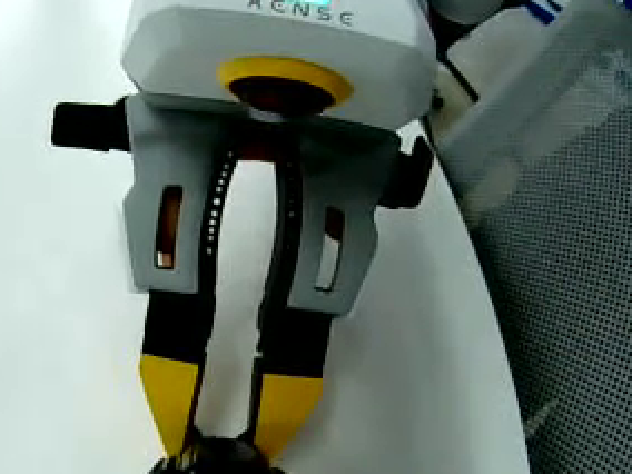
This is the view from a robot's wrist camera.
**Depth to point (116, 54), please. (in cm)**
Around 41.3 cm.

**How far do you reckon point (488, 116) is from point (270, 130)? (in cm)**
Somewhere around 25.9 cm.

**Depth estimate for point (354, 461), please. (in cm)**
About 18.4 cm.

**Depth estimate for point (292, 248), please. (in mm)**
The depth is 157 mm.

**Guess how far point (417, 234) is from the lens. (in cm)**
Looks like 30.1 cm.

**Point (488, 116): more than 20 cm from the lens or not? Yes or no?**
Yes.

